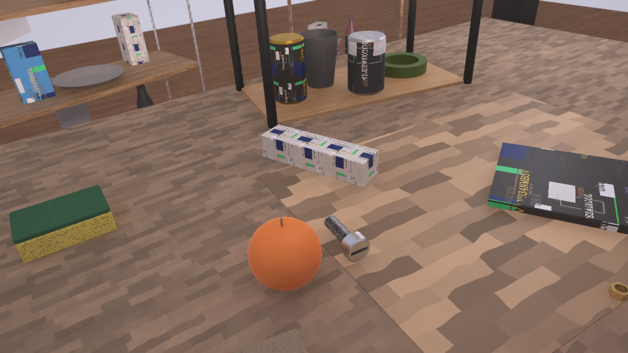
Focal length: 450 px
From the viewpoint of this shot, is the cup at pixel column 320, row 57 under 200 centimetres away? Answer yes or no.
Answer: Yes
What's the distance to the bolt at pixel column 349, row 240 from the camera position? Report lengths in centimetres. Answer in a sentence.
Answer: The bolt at pixel column 349, row 240 appears at a camera distance of 47.6 centimetres.
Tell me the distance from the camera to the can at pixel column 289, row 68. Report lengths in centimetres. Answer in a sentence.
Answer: The can at pixel column 289, row 68 is at a depth of 82.5 centimetres.
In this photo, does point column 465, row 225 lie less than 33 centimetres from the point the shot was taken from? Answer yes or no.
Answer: No
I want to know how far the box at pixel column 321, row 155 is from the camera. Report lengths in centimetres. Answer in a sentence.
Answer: The distance between the lens and the box at pixel column 321, row 155 is 62.8 centimetres.
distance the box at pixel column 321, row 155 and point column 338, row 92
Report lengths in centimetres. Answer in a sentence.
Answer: A string stretched from the box at pixel column 321, row 155 to point column 338, row 92 would measure 31.7 centimetres.
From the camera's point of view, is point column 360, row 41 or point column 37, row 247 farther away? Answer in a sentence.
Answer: Between point column 37, row 247 and point column 360, row 41, the one lying at greater depth is point column 360, row 41.
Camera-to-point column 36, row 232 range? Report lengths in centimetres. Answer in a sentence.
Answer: Looking through the camera, point column 36, row 232 is about 50.7 centimetres away.
